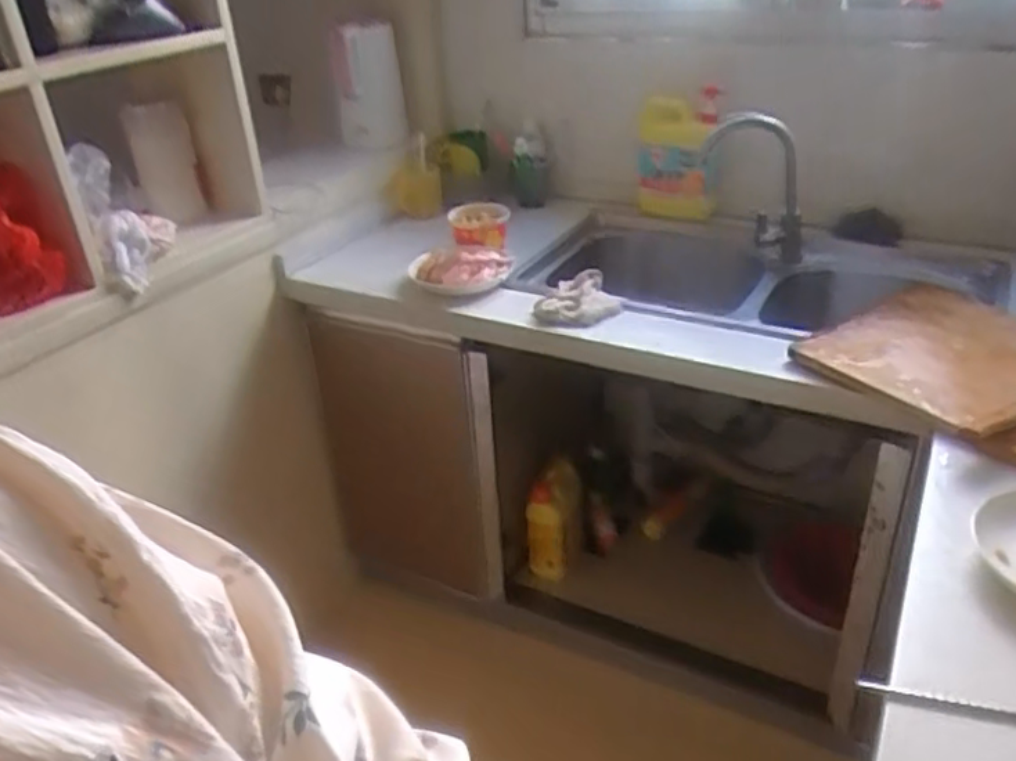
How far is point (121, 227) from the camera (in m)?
1.12
